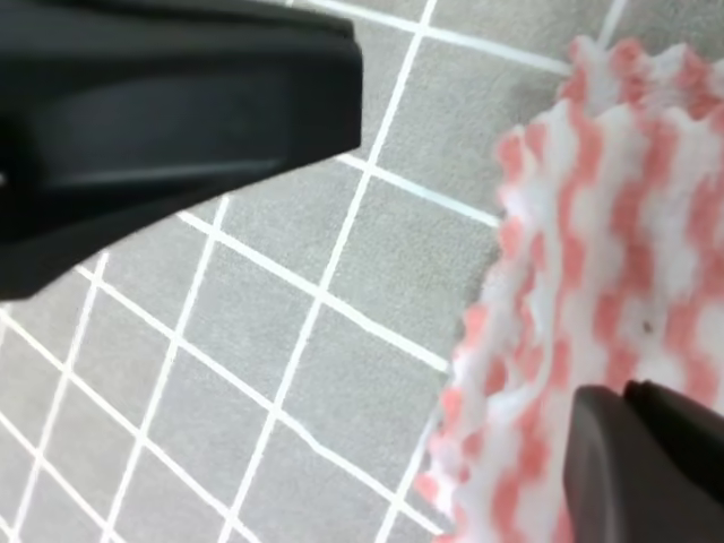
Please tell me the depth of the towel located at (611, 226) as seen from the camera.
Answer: The camera is 15.2 cm from the towel located at (611, 226).
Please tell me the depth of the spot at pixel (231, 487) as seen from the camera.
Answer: The camera is 21.5 cm from the spot at pixel (231, 487).
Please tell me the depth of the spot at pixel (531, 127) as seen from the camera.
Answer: The camera is 16.3 cm from the spot at pixel (531, 127).
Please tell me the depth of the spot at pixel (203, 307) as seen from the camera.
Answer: The camera is 22.3 cm from the spot at pixel (203, 307).
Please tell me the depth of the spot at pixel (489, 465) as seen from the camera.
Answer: The camera is 16.4 cm from the spot at pixel (489, 465).
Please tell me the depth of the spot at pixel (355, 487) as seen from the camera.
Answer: The camera is 19.0 cm from the spot at pixel (355, 487).
